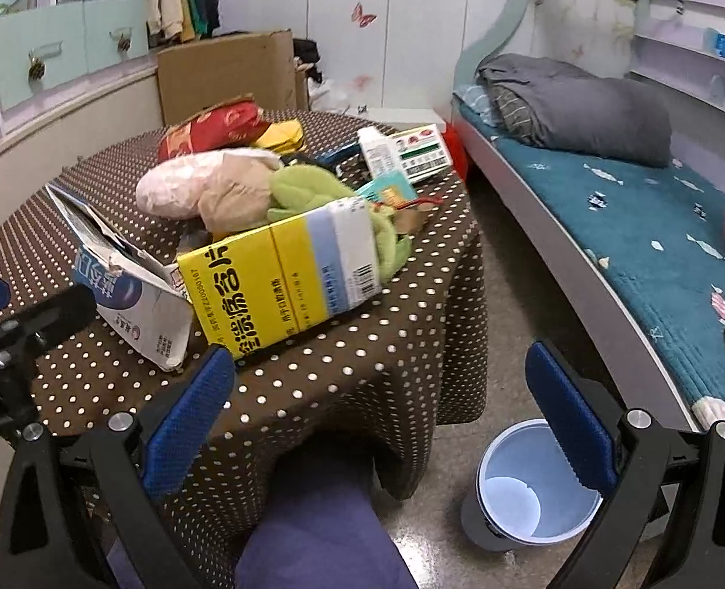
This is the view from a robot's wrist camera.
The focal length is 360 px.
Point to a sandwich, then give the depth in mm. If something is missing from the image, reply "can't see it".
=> can't see it
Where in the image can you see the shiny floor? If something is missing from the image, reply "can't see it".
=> 518,304
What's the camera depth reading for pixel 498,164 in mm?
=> Looks like 1206 mm.
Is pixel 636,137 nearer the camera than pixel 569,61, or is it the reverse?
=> Pixel 636,137, by the look of it.
